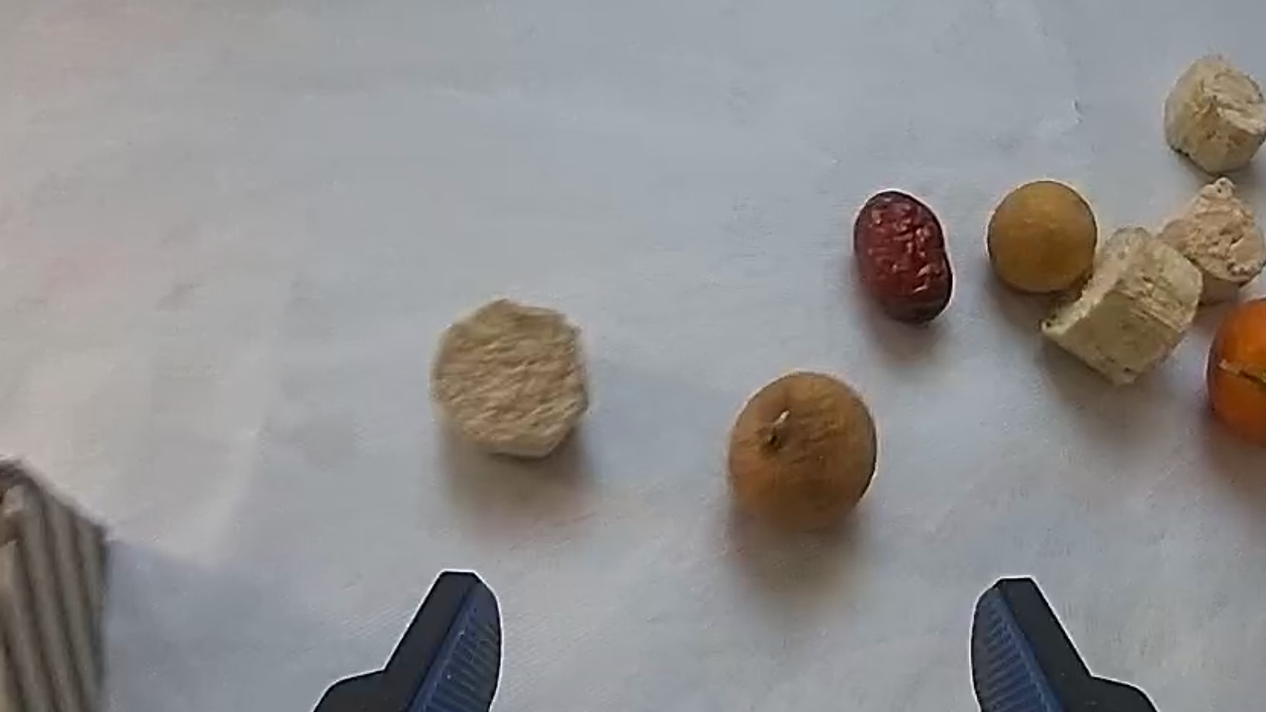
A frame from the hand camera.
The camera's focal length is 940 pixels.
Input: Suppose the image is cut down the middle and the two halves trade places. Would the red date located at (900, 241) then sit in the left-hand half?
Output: Yes
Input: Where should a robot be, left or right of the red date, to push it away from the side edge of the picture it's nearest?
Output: Right
